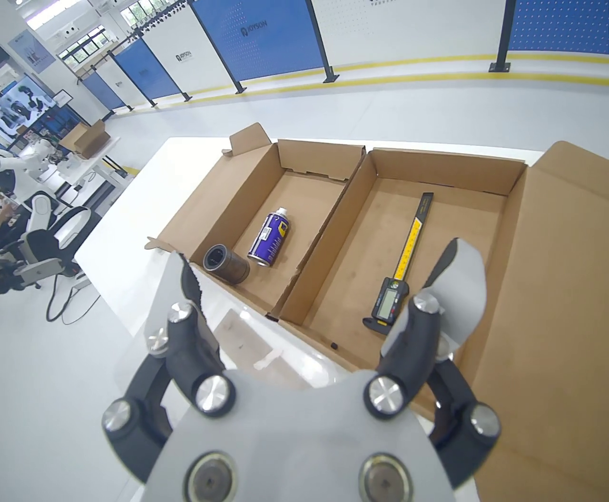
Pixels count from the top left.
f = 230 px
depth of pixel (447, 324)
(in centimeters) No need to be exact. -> 8 cm
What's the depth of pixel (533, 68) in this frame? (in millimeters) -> 1417 mm
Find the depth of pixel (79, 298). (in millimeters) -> 1935 mm
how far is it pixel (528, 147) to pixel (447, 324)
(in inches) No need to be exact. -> 67 in
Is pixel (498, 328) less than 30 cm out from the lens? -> yes
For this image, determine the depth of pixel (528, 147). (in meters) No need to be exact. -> 1.18 m
